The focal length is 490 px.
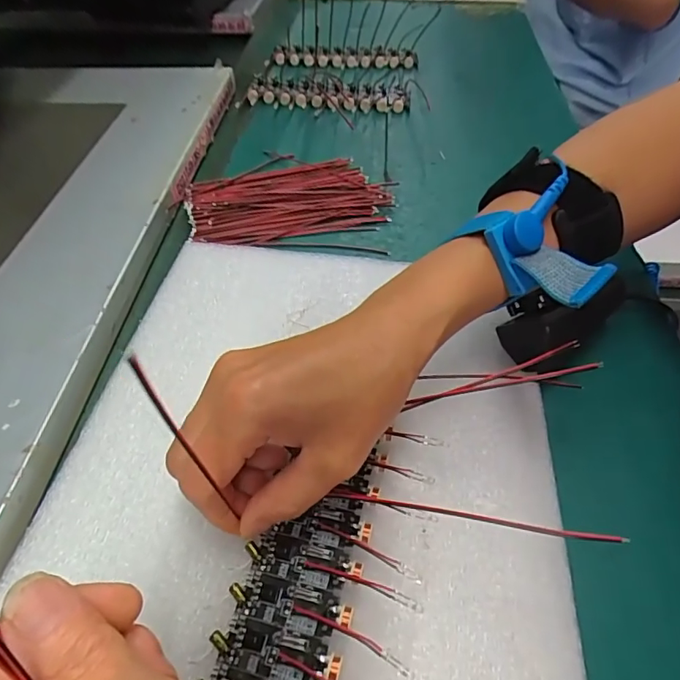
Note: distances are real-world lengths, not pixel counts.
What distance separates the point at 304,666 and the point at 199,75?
514 mm

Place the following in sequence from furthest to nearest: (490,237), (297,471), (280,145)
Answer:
(280,145) → (490,237) → (297,471)

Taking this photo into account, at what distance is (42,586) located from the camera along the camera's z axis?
4.76 inches

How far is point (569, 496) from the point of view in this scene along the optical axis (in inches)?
9.01

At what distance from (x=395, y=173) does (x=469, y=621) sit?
1.081 ft

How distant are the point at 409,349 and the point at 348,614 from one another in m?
0.098

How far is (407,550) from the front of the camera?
19.8 centimetres

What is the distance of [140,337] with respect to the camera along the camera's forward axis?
27.2cm

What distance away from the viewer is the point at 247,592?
0.185 meters

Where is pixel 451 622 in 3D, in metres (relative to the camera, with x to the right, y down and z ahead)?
(0.041, 0.104, 0.181)

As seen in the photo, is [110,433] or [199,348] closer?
[110,433]

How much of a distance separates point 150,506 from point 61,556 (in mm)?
37

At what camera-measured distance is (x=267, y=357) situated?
0.579 ft

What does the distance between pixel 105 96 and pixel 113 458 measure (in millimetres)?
385

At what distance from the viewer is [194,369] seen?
25.8cm

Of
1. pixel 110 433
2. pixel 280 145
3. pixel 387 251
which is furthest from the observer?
pixel 280 145

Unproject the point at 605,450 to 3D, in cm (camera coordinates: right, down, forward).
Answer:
(12.9, 5.4, 23.9)

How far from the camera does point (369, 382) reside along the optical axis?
0.177 meters

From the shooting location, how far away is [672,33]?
826mm

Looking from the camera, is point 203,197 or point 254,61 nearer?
point 203,197

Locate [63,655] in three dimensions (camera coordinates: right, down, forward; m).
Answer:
(-0.063, 0.072, 0.113)

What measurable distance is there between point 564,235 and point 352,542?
16.0cm

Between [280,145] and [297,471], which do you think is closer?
[297,471]
